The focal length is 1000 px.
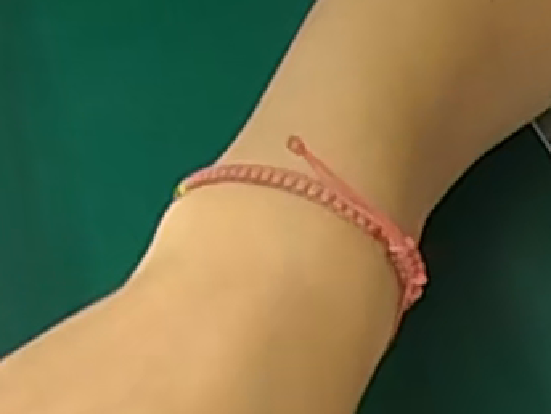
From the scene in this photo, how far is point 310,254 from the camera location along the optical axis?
0.184m

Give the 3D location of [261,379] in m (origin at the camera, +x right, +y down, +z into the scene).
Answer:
(-0.002, 0.028, 0.164)

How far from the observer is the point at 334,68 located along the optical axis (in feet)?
0.754

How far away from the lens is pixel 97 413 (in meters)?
0.151

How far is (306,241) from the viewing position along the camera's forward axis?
18.6 centimetres

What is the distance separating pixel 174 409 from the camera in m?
0.154

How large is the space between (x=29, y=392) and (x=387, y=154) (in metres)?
0.090

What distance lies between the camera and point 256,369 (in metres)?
0.164

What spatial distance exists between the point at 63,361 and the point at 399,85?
4.08 inches

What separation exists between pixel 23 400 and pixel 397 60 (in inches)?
4.78

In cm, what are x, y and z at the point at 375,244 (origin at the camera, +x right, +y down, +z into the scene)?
(1.9, 0.7, 19.0)

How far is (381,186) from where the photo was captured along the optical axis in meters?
0.203

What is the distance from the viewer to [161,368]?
160mm

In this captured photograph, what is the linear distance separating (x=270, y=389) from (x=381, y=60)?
9.6 cm

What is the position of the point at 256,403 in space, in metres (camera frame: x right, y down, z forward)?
(-0.003, 0.032, 0.161)

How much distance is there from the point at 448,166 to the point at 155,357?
0.342 feet

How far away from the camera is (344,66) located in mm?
230
